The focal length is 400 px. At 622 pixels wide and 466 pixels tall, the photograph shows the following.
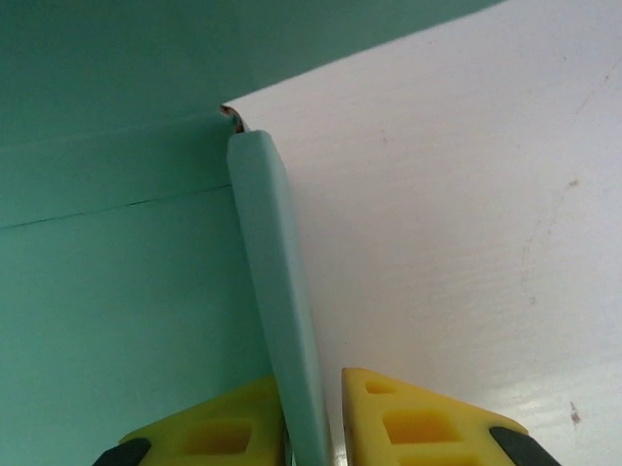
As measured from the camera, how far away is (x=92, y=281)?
93mm

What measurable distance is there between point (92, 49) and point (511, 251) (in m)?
0.110

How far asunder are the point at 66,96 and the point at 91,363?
0.062 meters

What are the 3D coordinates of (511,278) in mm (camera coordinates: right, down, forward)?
(49, 11, 98)

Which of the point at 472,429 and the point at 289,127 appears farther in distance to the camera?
the point at 289,127

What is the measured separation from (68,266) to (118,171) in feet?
0.085

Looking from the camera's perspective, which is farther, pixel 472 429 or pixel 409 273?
pixel 409 273

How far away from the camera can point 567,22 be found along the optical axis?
9.5 centimetres

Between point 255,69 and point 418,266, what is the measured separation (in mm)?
61

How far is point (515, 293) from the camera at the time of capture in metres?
0.098

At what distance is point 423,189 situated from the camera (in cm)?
9.6

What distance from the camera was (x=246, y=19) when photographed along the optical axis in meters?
0.093

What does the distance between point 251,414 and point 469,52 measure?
93 millimetres

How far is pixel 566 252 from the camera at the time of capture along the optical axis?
9.8 centimetres

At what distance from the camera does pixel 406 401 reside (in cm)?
7.3

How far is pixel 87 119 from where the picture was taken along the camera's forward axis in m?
0.090

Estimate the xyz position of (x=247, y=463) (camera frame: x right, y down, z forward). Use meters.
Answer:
(-0.009, 0.034, 0.058)

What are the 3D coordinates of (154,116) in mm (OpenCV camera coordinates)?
(-35, -26, 90)

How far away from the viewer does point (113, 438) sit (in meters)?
0.095

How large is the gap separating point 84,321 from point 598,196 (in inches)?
5.01
